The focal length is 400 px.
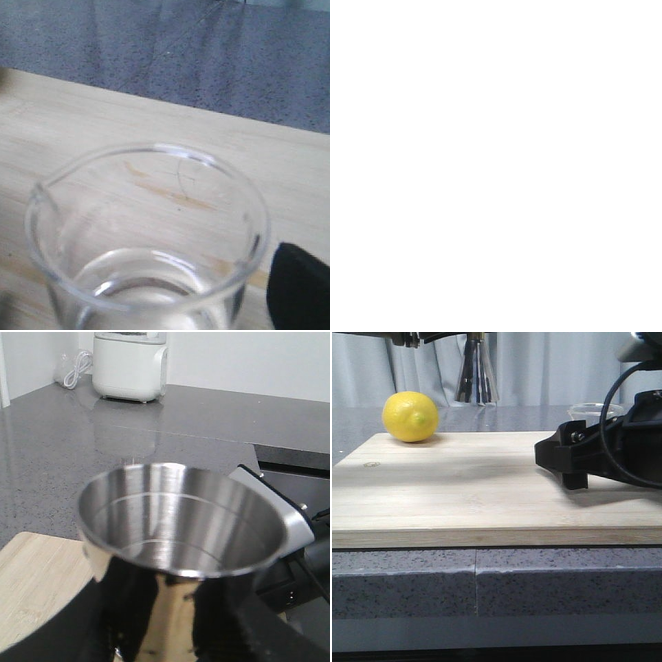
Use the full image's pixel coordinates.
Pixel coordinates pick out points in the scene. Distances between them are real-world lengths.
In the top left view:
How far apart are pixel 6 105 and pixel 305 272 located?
8.28 inches

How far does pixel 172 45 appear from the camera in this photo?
1.297 feet

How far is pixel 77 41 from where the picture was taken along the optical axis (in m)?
0.401

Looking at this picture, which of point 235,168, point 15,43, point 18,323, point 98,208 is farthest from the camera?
point 15,43

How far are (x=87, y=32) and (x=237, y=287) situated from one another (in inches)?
13.99

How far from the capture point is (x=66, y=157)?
201 millimetres

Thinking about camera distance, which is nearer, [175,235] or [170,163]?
[175,235]

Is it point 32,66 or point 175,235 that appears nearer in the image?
point 175,235

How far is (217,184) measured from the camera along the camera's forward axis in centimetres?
18.6

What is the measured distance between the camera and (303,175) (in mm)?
193

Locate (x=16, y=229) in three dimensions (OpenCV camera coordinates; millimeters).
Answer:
(-60, 26, 158)

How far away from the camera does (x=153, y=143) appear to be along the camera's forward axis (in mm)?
213

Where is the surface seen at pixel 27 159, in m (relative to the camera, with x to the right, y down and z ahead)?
(-0.070, -0.002, 0.199)

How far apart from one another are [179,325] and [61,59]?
29.3 cm

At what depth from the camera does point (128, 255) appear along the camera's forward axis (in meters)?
0.149

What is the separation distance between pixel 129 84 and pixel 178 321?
0.734 feet

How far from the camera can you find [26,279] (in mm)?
137
